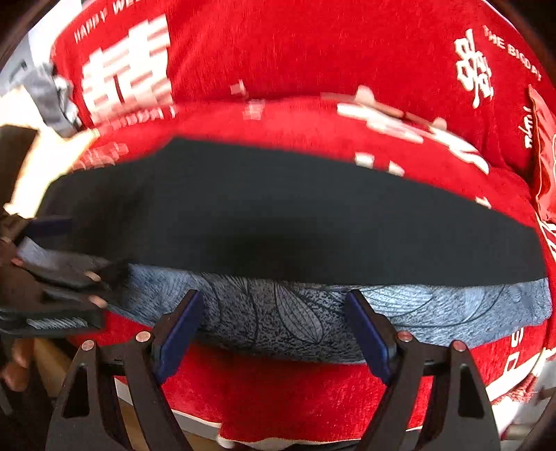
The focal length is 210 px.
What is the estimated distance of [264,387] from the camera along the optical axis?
11.8 cm

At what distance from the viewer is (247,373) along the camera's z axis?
125 millimetres

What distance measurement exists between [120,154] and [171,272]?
0.34 meters

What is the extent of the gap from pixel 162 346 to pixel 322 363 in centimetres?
10.3

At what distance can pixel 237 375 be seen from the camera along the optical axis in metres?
0.12

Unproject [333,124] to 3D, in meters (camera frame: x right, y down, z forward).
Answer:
(0.099, -0.184, 0.304)

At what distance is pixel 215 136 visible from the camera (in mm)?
287

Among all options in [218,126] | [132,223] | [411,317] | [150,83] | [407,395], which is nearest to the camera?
[407,395]

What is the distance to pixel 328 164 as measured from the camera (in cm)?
18.2

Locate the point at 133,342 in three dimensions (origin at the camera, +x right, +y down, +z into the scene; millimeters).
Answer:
(-55, 42, 63)

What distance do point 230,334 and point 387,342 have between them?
100 millimetres

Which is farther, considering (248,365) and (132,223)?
(132,223)

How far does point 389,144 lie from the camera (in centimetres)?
26.6

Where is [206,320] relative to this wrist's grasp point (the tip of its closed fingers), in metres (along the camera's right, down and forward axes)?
(-0.047, 0.021, 0.005)

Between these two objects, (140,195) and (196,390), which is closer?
(196,390)

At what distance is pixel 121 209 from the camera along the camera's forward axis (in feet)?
0.61

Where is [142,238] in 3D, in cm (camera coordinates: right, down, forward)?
(-11.4, 0.2, 16.2)

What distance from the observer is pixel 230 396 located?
11.8cm

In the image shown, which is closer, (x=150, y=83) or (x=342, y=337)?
(x=342, y=337)

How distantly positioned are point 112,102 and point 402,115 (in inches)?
30.12

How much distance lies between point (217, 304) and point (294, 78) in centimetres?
41.8

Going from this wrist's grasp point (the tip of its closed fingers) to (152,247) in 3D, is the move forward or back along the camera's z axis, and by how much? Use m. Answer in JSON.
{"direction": "forward", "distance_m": 0.027}

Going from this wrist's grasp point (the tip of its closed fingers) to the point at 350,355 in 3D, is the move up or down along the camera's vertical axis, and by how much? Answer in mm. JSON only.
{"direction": "down", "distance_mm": 42}

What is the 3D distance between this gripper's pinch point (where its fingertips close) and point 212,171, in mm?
131

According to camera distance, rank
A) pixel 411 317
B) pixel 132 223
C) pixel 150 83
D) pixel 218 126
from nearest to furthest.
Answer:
pixel 411 317, pixel 132 223, pixel 218 126, pixel 150 83

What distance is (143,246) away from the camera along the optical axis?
0.16 metres

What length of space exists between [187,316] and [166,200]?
129mm
